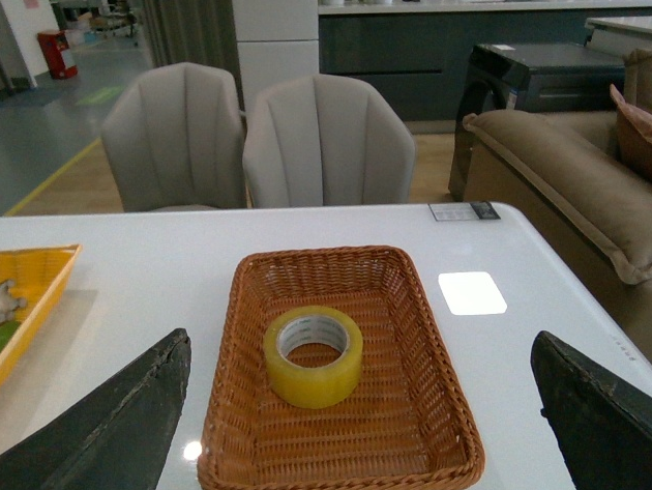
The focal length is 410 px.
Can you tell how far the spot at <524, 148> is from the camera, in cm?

132.2 centimeters

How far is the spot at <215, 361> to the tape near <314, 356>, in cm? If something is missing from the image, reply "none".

12.6 centimeters

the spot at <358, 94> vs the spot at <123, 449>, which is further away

the spot at <358, 94>

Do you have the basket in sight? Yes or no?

yes

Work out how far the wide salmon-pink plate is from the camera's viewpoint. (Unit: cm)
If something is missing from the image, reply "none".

none

